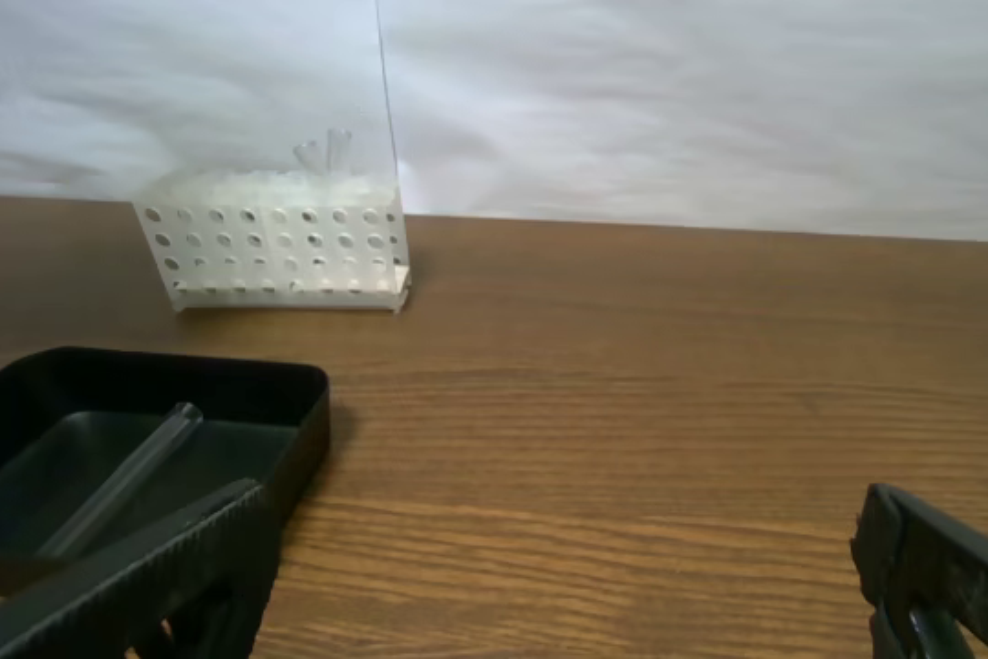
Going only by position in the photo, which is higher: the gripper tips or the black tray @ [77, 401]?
the black tray @ [77, 401]
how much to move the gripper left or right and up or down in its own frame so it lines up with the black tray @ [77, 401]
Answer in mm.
296 millimeters left and 130 millimeters down
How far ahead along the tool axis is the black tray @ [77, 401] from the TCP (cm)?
21.6 centimeters
